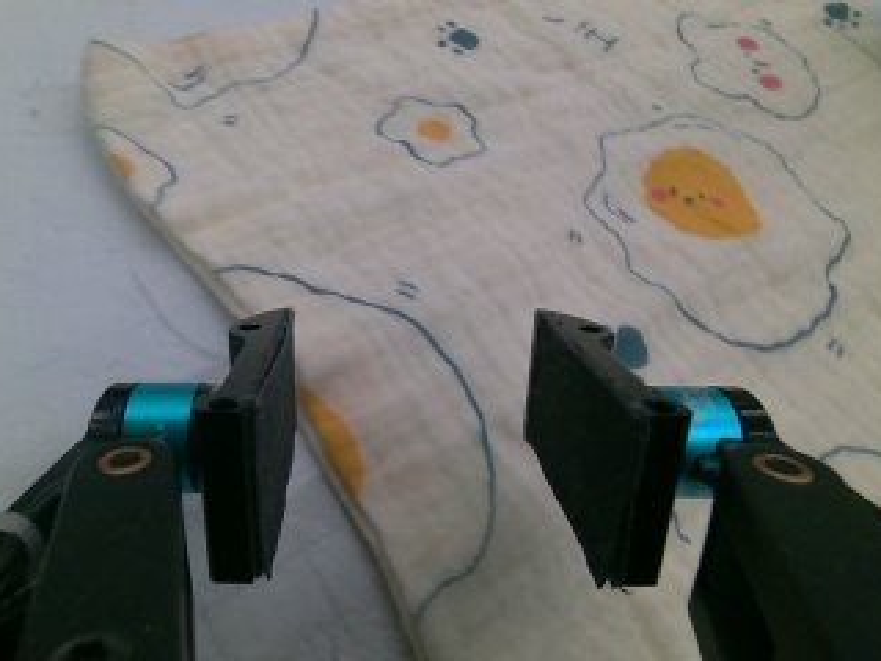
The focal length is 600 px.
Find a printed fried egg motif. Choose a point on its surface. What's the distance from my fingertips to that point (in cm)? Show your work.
Where the fingertips would meet: pixel (406, 370), depth ≈ 11.4 cm
Printed fried egg motif: pixel (730, 238), depth ≈ 16.8 cm
Ahead = object depth − fingertip depth = 16.8 − 11.4 = 5.4 cm
Right of the fingertips ≈ 9.6 cm
Down from the fingertips ≈ -3.4 cm
Total distance = √(ahead² + right² + down²) = √(5.4² + 9.6² + (-3.4)²) = 11.5 cm
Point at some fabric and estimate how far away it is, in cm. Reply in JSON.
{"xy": [417, 169], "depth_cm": 16.4}
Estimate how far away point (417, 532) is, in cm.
11.4
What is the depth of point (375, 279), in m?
0.143
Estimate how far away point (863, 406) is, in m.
0.144
